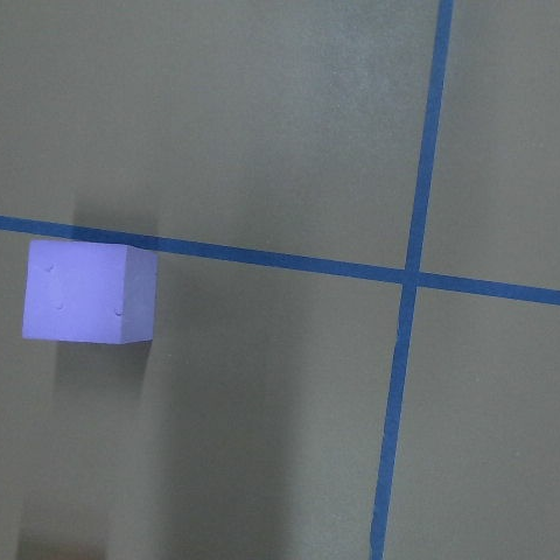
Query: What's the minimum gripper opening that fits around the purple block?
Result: 81 mm.
